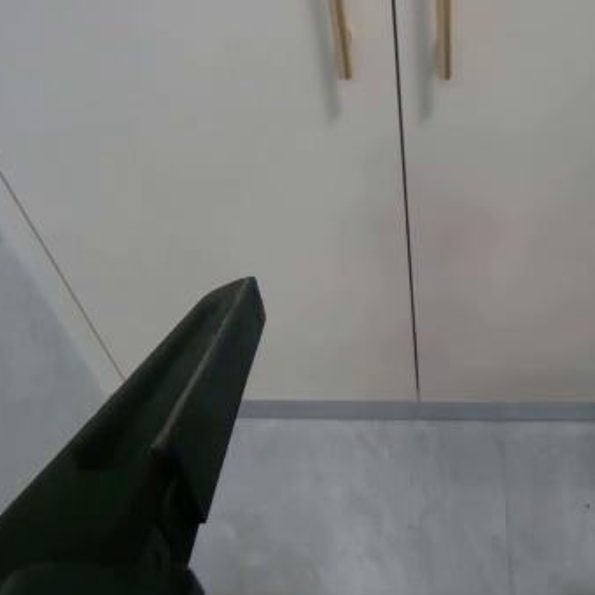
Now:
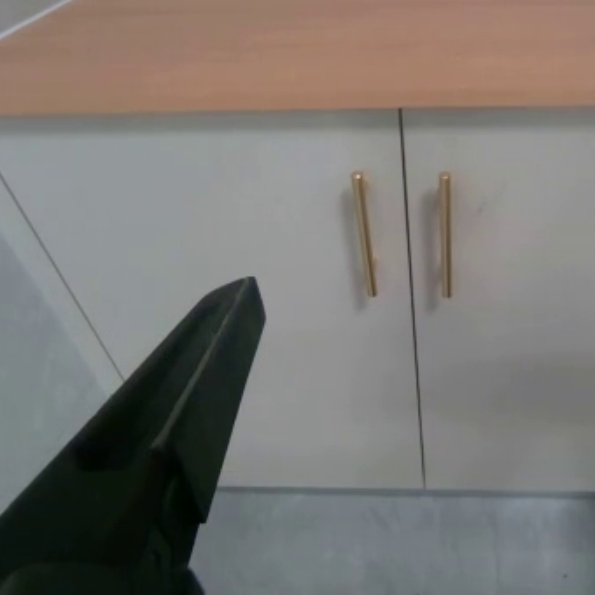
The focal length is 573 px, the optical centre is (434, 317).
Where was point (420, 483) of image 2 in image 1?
[414, 393]
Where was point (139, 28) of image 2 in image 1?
out of view
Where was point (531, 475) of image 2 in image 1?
[546, 380]
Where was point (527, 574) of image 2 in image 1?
[542, 504]
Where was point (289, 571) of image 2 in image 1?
[258, 503]
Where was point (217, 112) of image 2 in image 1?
out of view
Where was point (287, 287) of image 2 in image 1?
[236, 79]
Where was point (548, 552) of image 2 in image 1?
[566, 479]
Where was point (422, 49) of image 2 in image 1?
out of view
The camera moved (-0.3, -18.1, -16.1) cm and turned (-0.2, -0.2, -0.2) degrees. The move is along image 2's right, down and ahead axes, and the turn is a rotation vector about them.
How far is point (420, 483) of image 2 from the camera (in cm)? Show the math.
Same point in image 1: (414, 393)
Lens distortion: small
Corrected for the turn = (414, 393) rotated by (0.2, 0.2, 0.2) degrees = (416, 391)
Parallax in y = 391 - 483 = -92 px
Pixels from centre = 391 - 317 = 74 px
Depth = (focal length * move down - pixels from centre * move ahead) / parallax = (573 * (-18.1) - 74 * (-16.1)) / (-92) = (-10371.3 - (-1191.4)) / (-92) = -9179.9 / (-92) = 99.8 cm
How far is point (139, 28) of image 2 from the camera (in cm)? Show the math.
Same point in image 1: out of view, so can't triangulate
Estimated depth ~ 65.3 cm
